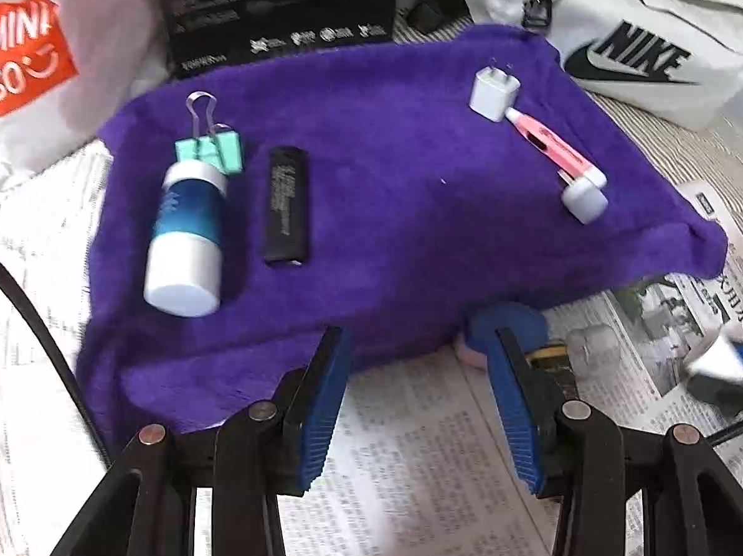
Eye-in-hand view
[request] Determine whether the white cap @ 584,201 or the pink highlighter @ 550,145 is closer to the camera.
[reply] That would be the white cap.
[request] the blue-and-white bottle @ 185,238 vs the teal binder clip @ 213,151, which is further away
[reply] The teal binder clip.
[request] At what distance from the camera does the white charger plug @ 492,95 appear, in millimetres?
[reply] 257 mm, roughly.
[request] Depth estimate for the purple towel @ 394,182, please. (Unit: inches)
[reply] It's roughly 8.8 in from the lens.
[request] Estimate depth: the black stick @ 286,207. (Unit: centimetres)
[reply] It's roughly 19.2 cm from the lens.
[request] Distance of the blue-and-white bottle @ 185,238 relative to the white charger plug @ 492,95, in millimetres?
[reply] I'd say 217 mm.
